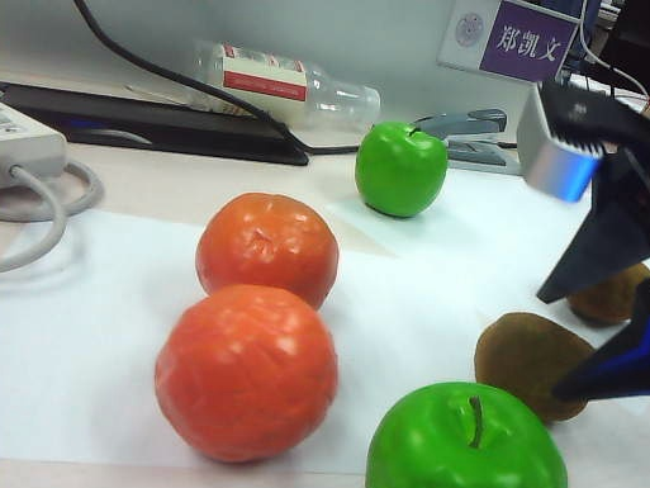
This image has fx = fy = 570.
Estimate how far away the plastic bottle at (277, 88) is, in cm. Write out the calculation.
Real size ≈ 20.0 cm
Edges: (195, 68), (378, 114)
Size in pixels = √((378 - 195)² + (114 - 68)²) = 189 px
Depth = focal length × real size / size in pixels = 570 × 20.0 / 189 = 60.3 cm
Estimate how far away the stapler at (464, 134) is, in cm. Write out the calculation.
Real size ≈ 6.3 cm
Edges: (462, 113), (469, 168)
Size in pixels = √((469 - 462)² + (168 - 113)²) = 55 px
Depth = focal length × real size / size in pixels = 570 × 6.3 / 55 = 65.3 cm
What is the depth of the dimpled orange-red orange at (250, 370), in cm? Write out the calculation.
Real size ≈ 7.2 cm
Edges: (170, 421), (323, 325)
Size in pixels = √((323 - 170)² + (421 - 325)²) = 181 px
Depth = focal length × real size / size in pixels = 570 × 7.2 / 181 = 22.7 cm
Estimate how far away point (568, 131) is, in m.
0.226
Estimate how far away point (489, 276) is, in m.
0.473
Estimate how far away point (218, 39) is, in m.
0.593
